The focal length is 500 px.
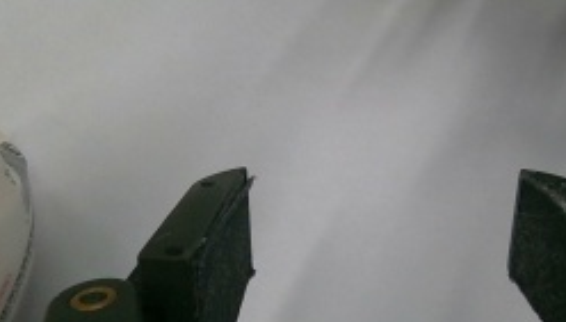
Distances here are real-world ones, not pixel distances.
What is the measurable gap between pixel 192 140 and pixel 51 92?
0.190 ft

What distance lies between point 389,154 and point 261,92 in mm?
62

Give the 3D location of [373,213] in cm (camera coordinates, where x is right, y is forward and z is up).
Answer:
(3.8, 20.4, -2.2)

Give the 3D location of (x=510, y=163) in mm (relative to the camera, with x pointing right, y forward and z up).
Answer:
(107, 224, -1)

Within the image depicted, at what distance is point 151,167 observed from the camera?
20.0 cm

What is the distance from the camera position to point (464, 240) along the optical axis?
0.204 metres

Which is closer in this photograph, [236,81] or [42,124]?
[42,124]

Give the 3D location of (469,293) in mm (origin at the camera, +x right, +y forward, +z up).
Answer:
(77, 195, -55)

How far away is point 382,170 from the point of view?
0.700 feet

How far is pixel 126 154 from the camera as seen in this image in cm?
20.1

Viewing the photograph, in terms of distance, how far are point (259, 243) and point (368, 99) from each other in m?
0.085

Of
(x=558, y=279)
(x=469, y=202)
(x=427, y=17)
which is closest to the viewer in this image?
(x=558, y=279)

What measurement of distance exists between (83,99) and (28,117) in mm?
21

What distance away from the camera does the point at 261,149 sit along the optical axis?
8.26 inches

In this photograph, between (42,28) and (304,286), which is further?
(42,28)

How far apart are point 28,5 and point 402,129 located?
16.9 centimetres

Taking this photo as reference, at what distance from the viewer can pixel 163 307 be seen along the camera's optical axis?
7.3cm

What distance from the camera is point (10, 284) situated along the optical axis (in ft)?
0.478

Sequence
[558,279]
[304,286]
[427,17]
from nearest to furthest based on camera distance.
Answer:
[558,279], [304,286], [427,17]

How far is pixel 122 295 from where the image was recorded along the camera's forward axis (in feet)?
0.235

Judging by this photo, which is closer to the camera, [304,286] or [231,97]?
[304,286]

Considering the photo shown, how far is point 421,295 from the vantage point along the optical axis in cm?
19.2

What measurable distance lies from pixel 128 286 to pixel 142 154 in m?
0.134
